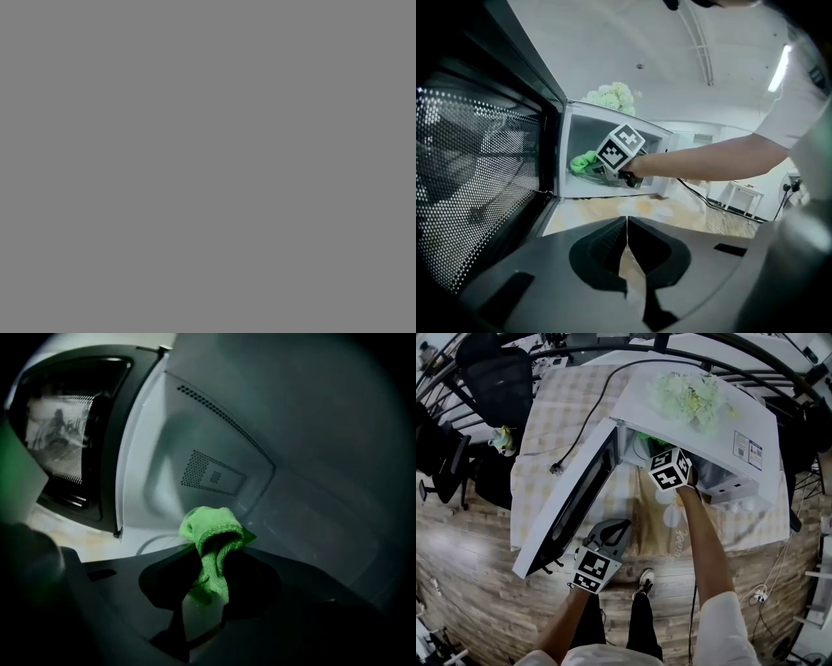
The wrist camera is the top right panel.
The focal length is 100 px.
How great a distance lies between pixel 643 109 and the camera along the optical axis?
3384 mm

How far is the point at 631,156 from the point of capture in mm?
177

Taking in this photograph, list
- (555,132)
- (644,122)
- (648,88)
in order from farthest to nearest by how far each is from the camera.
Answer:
(648,88)
(644,122)
(555,132)

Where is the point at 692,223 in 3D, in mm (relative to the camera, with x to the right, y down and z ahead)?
(202, 169, 236)

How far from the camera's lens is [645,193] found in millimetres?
333

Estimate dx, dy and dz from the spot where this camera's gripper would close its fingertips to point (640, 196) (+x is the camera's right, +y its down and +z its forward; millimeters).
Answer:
(42, 47, 211)

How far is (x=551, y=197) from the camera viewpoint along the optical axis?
6.26 inches

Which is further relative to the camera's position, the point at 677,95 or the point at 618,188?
the point at 677,95

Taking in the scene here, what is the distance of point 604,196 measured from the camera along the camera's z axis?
0.262 meters

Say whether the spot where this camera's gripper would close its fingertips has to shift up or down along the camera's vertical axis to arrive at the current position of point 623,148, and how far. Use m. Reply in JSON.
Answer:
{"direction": "up", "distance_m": 0.086}

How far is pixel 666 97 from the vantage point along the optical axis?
278.4 centimetres

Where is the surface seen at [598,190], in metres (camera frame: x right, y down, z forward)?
(-0.072, 0.062, 0.254)

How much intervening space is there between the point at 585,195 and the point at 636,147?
174mm

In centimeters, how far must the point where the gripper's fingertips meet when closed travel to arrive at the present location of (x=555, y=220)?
15.1

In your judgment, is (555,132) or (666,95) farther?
(666,95)

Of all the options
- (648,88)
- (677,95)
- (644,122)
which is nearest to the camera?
(644,122)

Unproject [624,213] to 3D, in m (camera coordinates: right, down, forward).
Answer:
(0.000, 0.114, 0.226)

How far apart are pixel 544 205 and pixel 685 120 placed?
350.8cm

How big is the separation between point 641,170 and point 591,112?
0.587 feet

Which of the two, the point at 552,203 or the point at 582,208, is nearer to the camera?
the point at 552,203

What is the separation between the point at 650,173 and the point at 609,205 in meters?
0.132

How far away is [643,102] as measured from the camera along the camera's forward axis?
3309mm

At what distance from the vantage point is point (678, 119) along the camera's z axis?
272.5cm

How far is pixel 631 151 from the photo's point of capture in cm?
18.0

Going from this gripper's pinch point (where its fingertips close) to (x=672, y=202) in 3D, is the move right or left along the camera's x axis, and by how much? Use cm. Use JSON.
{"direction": "right", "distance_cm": 16.7}

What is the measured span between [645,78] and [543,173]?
411.7 cm

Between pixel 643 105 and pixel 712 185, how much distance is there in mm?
3553
